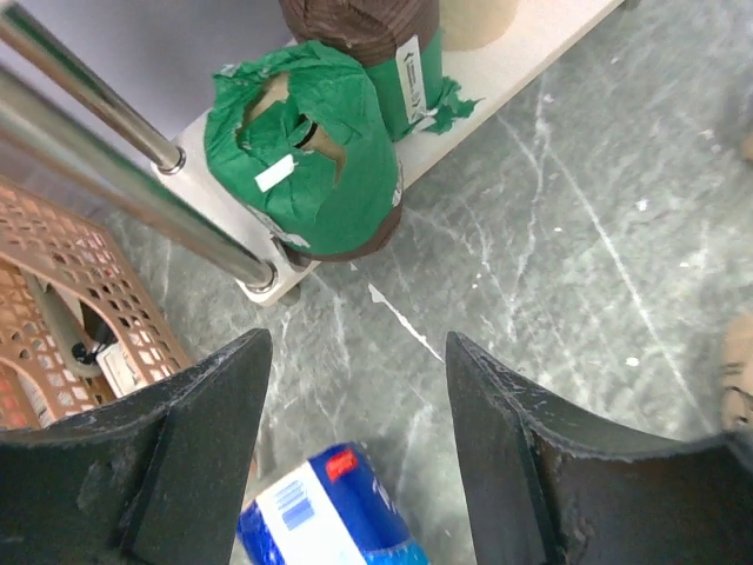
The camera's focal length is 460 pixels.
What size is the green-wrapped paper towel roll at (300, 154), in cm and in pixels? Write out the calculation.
Real size: about 14.9 cm
Edge pixels: (267, 55), (335, 259)
Size in pixels = sqrt((335 - 267)^2 + (259 - 55)^2) = 215 px
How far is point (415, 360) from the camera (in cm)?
41.7
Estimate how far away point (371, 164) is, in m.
0.293
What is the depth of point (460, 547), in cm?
37.1
